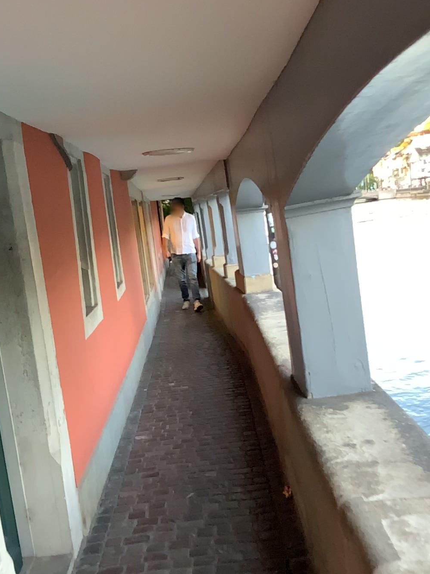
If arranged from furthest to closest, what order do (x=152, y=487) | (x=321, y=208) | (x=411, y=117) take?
(x=152, y=487), (x=321, y=208), (x=411, y=117)

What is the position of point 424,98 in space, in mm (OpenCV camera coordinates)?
(478, -429, 1583)

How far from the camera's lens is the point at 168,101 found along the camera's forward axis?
290 cm

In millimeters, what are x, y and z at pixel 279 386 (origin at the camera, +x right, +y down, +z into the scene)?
(342, 532, 3641)

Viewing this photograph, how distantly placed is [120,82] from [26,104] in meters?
0.51

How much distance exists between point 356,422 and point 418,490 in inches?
25.3

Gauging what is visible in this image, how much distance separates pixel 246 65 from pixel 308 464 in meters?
1.36

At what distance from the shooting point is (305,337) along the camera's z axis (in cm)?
300

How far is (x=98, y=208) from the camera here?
4869 millimetres

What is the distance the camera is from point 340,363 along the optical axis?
299 cm

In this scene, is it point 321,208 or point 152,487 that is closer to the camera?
point 321,208

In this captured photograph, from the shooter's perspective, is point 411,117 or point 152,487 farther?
point 152,487

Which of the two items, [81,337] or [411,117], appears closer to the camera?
[411,117]

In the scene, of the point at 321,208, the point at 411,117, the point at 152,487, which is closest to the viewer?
the point at 411,117

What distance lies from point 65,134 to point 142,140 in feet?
2.23

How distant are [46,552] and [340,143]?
222cm

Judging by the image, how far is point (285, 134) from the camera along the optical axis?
2.52 m

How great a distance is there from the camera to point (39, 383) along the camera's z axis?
3.05 meters

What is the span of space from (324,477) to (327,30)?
1364 mm

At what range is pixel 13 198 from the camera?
118 inches

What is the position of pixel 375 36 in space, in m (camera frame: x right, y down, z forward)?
(0.29, -0.45, 1.25)

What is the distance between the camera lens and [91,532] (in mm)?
3387

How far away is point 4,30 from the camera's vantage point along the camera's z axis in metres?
1.65
